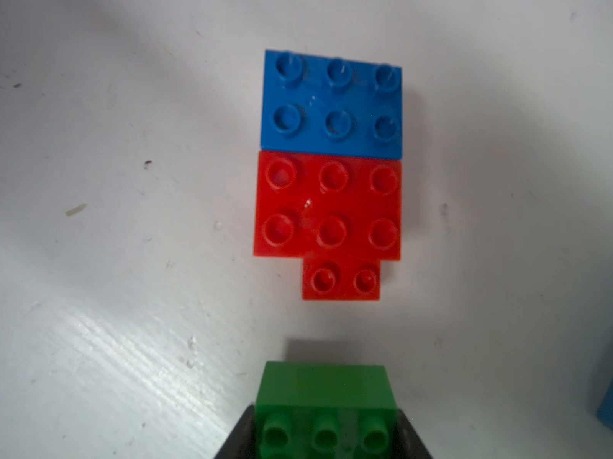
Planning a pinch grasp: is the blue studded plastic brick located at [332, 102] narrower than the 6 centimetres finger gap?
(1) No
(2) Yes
2
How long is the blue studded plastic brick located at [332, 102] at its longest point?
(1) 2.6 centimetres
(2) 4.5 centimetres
2
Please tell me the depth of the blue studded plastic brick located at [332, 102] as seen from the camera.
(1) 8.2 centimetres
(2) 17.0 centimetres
1
